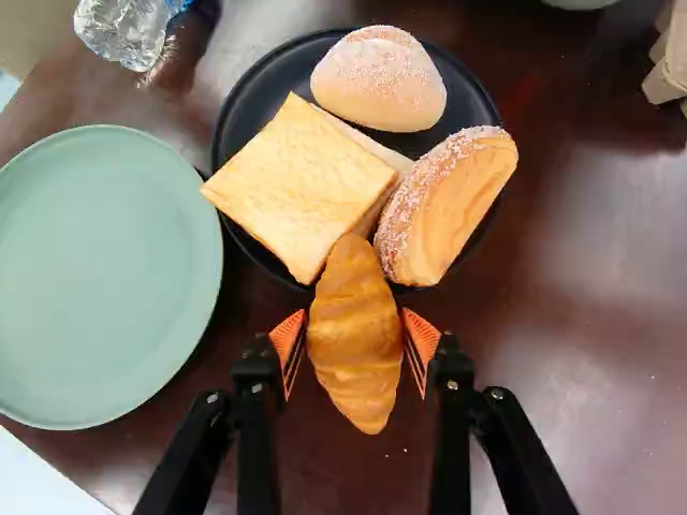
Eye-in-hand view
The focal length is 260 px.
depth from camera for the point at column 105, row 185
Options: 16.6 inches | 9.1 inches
9.1 inches
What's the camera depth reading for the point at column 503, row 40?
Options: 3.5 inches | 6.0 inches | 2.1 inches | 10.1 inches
10.1 inches
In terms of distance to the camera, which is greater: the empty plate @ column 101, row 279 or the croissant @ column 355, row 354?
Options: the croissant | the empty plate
the empty plate
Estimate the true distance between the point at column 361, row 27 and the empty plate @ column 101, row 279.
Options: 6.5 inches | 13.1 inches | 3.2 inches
13.1 inches
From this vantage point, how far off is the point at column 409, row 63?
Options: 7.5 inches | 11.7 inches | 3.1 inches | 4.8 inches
7.5 inches
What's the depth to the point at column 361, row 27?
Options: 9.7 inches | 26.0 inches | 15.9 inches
9.7 inches
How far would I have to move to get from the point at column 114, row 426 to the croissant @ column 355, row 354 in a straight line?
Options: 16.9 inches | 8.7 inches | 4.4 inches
8.7 inches
